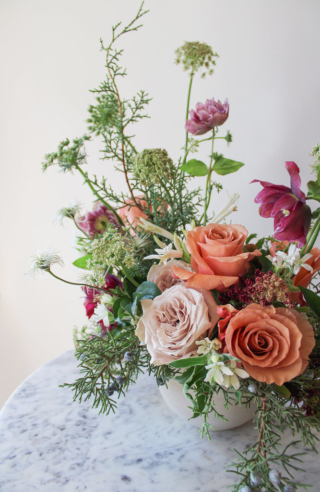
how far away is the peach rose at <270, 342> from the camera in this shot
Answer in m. 0.503 m.
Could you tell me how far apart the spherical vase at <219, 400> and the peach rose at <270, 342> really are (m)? 0.135 m.
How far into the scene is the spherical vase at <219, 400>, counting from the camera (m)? 0.597 m.
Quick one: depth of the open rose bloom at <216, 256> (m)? 0.541 m.
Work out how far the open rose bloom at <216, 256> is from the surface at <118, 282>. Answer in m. 0.178 m.
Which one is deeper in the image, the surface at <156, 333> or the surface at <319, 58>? The surface at <319, 58>.
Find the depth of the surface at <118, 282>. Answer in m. 0.668 m.
